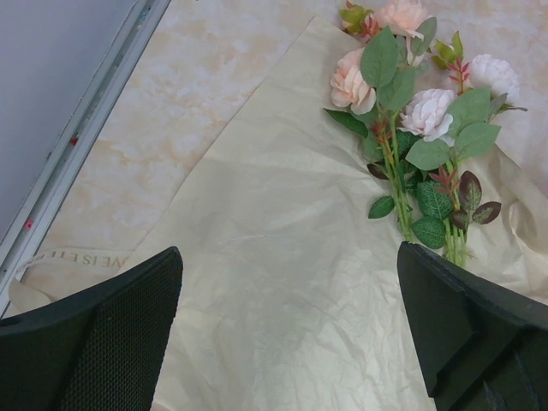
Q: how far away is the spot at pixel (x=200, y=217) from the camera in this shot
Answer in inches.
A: 13.9 inches
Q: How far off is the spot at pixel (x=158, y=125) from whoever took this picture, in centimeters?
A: 37.1 centimeters
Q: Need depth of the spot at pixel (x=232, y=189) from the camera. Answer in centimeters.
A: 36.0 centimeters
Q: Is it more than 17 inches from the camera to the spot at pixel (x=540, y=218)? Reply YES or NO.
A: NO
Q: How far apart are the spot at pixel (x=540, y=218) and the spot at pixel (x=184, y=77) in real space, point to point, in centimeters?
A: 37.0 centimeters
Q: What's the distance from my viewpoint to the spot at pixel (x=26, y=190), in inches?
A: 14.8 inches
